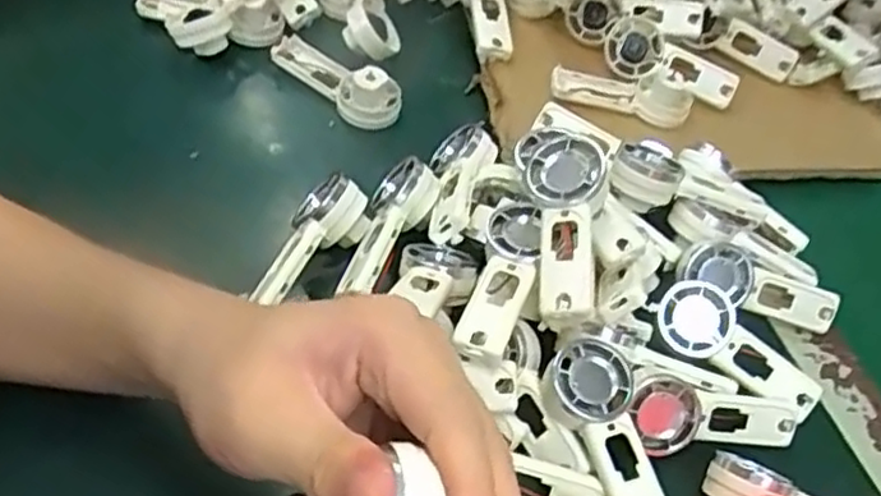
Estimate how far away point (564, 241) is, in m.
0.381
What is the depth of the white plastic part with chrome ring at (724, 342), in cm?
42.1
